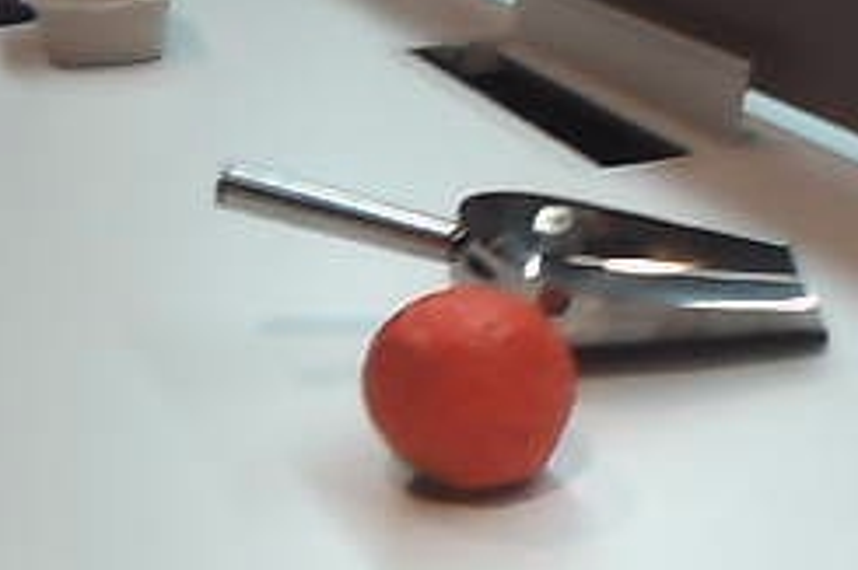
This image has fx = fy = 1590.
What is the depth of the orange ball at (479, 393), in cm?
55.5
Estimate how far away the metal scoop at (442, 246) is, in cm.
66.1
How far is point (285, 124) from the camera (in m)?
1.03
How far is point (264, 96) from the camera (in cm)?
108.6
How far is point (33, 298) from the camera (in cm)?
74.7
